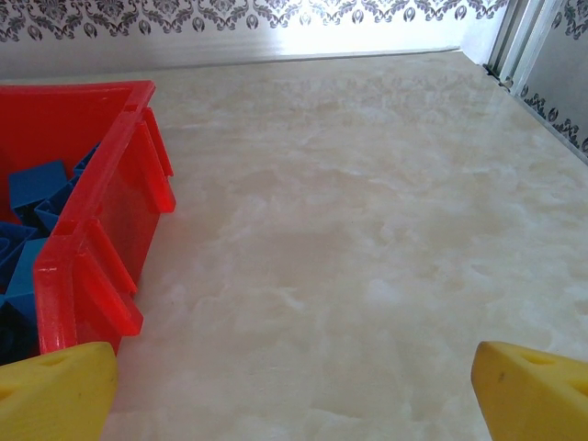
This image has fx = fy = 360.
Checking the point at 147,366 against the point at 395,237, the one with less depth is the point at 147,366.
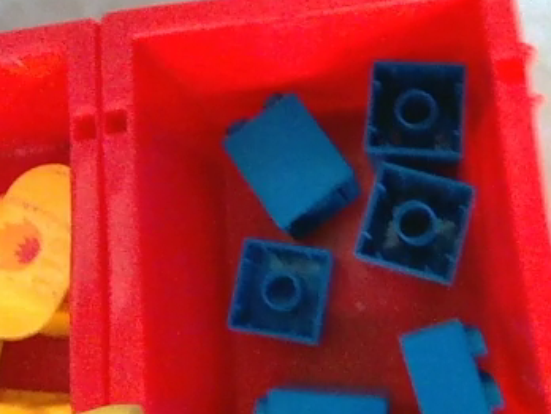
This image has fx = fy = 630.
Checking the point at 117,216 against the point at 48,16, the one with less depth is the point at 117,216.
